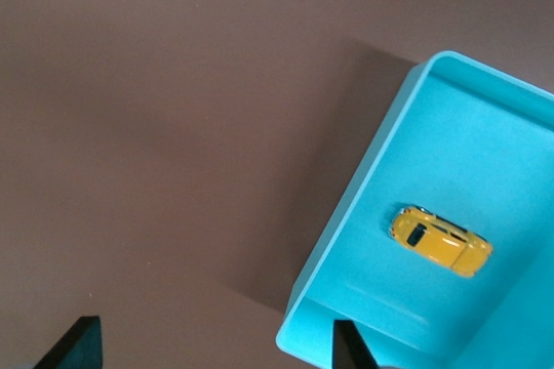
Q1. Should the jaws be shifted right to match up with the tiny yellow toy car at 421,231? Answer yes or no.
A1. yes

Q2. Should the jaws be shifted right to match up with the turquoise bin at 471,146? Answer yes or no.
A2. yes

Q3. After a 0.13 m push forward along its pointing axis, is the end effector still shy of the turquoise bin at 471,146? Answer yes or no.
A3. yes

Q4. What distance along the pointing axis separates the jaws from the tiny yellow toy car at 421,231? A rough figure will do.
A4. 10 in

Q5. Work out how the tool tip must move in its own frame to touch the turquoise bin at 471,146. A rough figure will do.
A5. right: 10 in; up: 3 in; forward: 10 in

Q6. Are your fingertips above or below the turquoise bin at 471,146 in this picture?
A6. below

